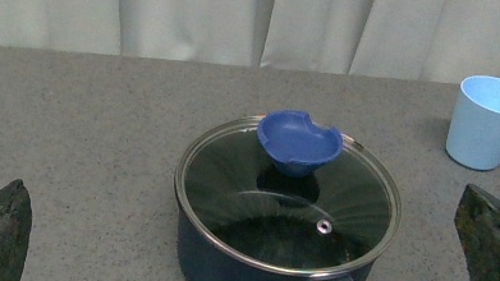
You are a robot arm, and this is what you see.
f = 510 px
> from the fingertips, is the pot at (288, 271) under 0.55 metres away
Yep.
